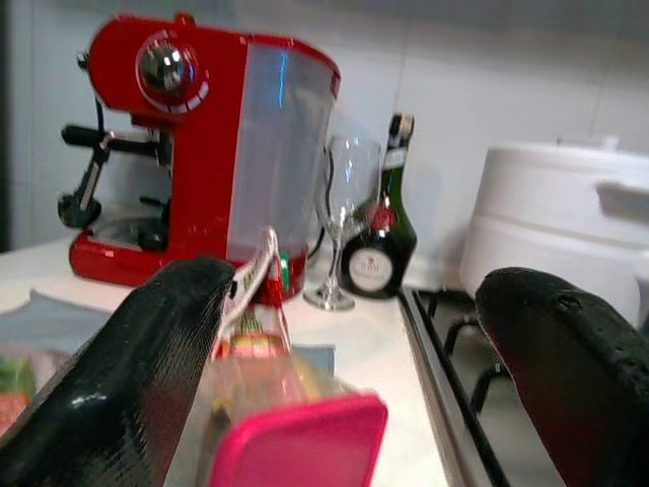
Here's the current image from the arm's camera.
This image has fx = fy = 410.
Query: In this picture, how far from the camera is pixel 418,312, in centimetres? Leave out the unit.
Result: 48.3
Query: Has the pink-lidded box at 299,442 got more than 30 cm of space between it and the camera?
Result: No.
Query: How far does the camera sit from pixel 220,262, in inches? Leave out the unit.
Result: 3.8
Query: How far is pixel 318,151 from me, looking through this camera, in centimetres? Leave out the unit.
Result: 47.1
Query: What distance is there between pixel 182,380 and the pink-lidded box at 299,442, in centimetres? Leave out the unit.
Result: 10.6
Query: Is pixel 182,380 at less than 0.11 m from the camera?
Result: Yes.
